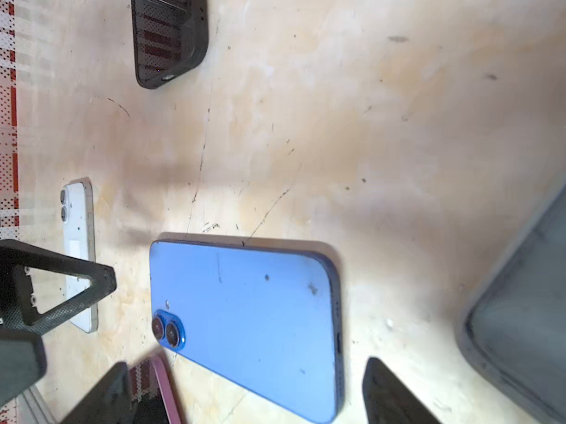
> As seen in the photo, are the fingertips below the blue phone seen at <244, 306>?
Yes.
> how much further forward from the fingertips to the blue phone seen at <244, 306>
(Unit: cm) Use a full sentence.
The approach-axis offset between the TCP and the blue phone seen at <244, 306> is 6.3 centimeters.
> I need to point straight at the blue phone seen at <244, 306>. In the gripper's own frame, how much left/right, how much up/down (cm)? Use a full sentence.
The alignment correction needed for the blue phone seen at <244, 306> in gripper coordinates is 0.3 centimeters to the right and 3.2 centimeters down.
